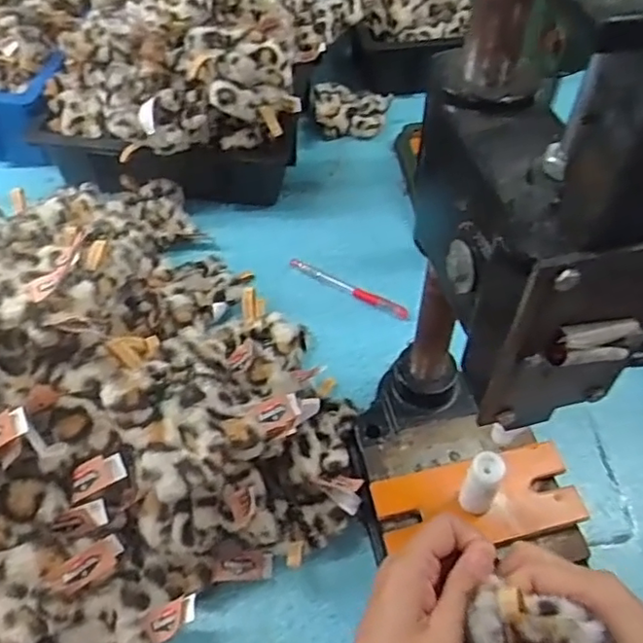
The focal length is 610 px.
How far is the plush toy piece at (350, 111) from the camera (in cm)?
87.1
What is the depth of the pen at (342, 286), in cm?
67.4
